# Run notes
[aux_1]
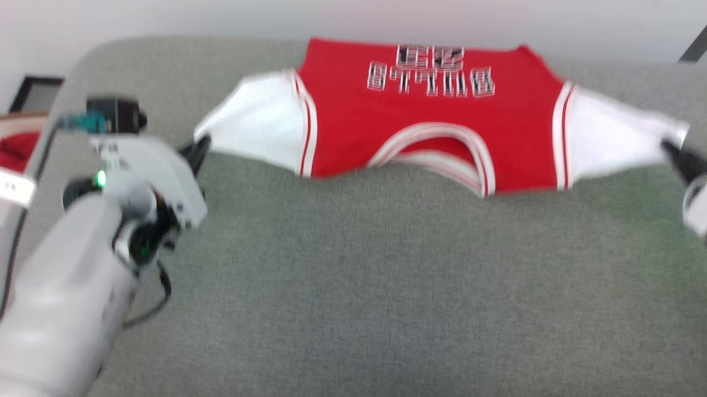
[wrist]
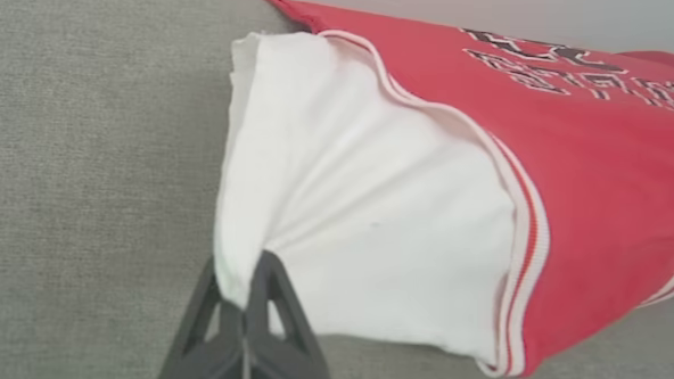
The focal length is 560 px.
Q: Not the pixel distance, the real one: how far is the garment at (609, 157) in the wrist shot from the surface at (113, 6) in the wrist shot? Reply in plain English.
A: Estimated: 0.237 m.
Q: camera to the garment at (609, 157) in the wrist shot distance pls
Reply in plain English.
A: Close to 0.242 m.
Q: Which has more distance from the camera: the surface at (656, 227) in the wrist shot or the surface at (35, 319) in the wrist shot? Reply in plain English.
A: That would be the surface at (656, 227) in the wrist shot.
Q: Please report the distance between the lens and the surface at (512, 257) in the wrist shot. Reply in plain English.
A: Depth: 0.192 m.
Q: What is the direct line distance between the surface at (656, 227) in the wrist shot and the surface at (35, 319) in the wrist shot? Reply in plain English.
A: Estimated: 0.233 m.
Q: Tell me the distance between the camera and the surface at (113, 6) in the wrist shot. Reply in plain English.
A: Its depth is about 0.266 m.
